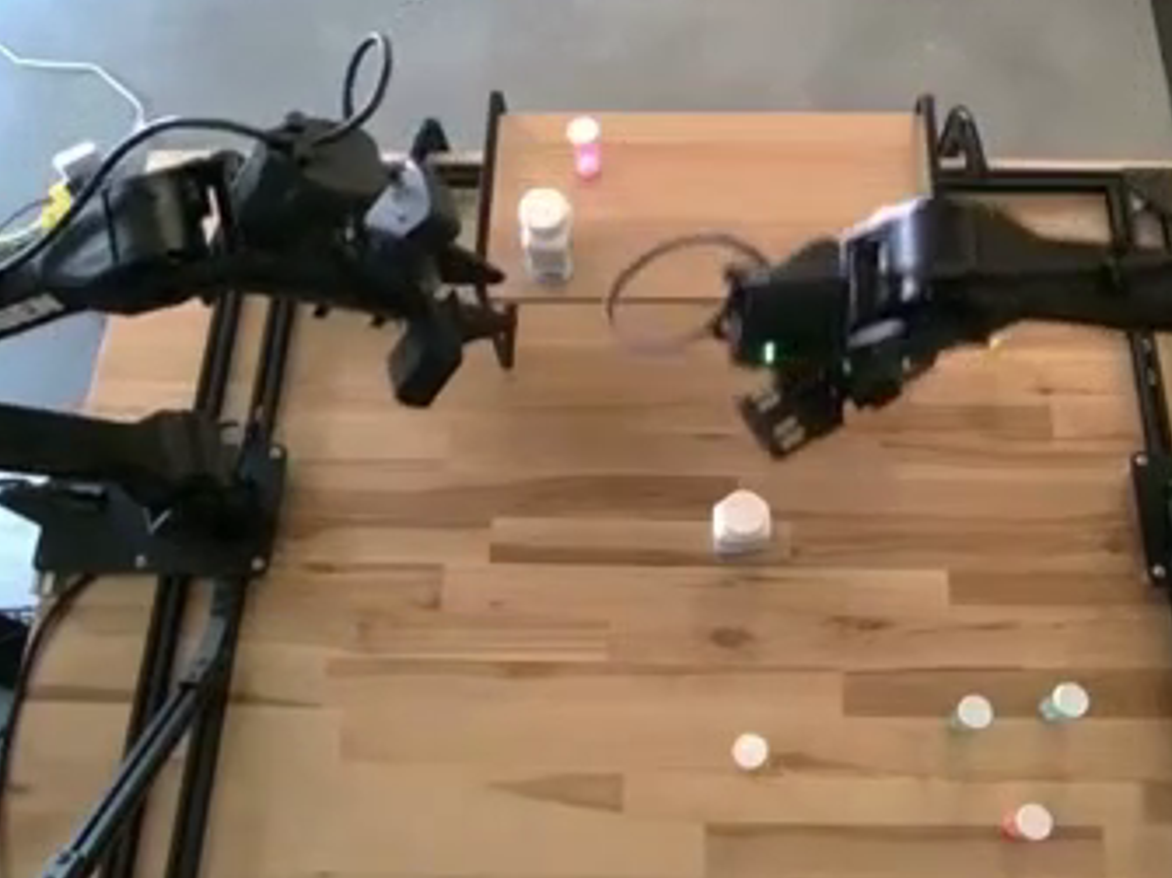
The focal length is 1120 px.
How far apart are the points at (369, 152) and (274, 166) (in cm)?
6.1
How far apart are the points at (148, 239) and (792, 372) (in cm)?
42.2
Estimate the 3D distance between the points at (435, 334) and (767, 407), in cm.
22.5
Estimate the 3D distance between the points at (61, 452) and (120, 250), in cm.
25.2
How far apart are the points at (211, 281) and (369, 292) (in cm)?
10.7
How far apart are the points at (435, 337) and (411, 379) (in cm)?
3.4
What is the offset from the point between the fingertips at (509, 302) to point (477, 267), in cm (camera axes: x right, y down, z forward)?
-2.2, -2.6, -0.8
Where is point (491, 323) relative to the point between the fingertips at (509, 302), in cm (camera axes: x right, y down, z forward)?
-0.7, 1.7, -3.7
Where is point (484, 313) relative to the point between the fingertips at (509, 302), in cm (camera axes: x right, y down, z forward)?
-1.1, 1.0, -4.3
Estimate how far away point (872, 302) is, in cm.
63.9
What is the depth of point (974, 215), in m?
0.61
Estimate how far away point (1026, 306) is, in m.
0.60
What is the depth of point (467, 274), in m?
0.84
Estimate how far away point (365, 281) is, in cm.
74.6
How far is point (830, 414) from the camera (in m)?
0.77
